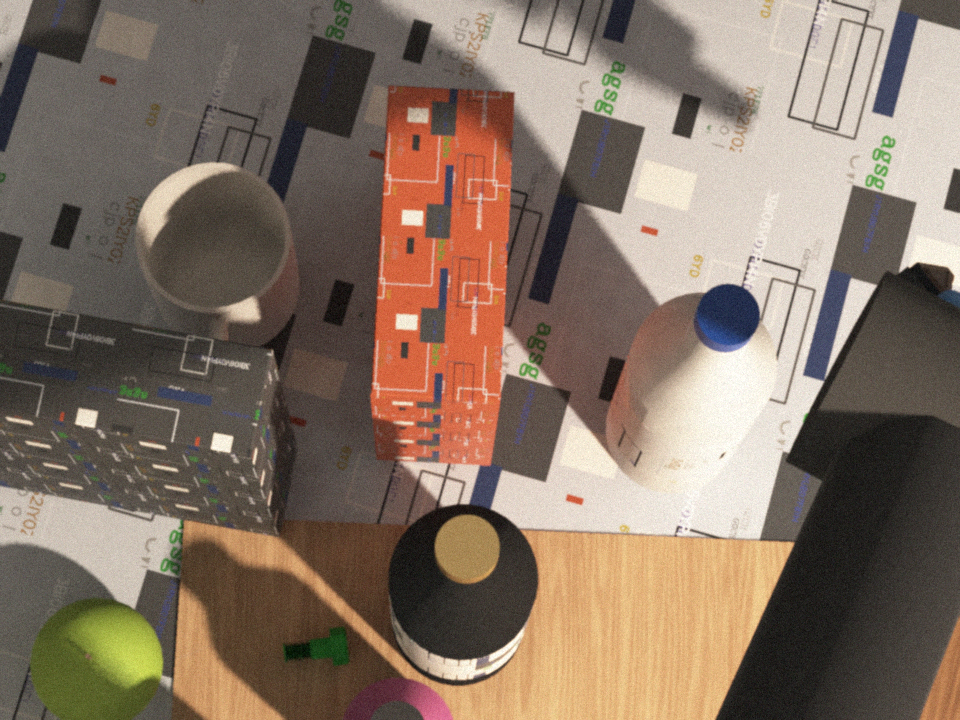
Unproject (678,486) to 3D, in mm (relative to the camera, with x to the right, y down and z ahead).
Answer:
(113, 72, 1540)

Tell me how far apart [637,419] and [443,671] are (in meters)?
0.175

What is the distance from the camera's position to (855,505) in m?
1.063

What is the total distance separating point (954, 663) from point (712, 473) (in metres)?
0.732

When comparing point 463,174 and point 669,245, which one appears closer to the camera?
point 463,174

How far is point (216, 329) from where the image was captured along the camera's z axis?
148.3 cm

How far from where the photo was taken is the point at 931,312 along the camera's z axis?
111.1cm

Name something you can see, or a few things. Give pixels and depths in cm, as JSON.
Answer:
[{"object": "mug", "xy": [219, 254], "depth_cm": 158.5}, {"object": "bottle", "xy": [461, 593], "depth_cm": 129.9}]

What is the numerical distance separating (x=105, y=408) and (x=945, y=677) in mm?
1085

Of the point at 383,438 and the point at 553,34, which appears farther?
the point at 553,34

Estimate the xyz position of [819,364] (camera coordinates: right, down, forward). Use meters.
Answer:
(0.199, 0.003, 1.583)

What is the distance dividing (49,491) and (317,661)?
181 mm

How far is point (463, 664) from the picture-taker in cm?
141.3

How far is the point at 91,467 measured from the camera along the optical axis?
141.6cm

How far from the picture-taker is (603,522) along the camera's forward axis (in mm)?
1561

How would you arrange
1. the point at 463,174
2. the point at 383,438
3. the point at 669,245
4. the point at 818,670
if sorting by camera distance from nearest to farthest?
the point at 818,670 < the point at 463,174 < the point at 383,438 < the point at 669,245

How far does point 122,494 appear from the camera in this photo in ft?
4.906

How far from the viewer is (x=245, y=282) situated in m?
1.582
